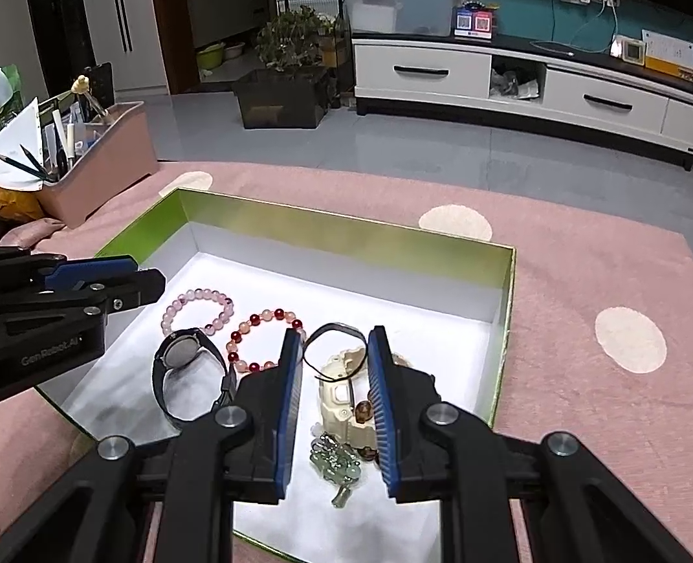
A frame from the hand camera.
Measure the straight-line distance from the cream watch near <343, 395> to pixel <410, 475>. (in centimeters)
My estimate is 14.1 cm.
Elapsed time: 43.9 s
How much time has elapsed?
43.9 s
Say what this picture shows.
A robot gripper is holding a thin dark band over an open box of watches and beaded bracelets on a pink spotted cloth.
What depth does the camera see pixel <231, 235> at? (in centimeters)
32.8 cm or so.
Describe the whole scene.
A black robot gripper holds a thin dark band above an open box with a white inside and green sides. The box holds watches and beaded bracelets, and it sits on a pink cloth with pale spots. Behind it are a grey floor, a potted plant and a long white cabinet with a dark top.
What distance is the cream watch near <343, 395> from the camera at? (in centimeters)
Maybe 20.7 cm.
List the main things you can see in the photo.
Gripper, open box, watches, beaded bracelets, pink cloth, plant, white cabinet
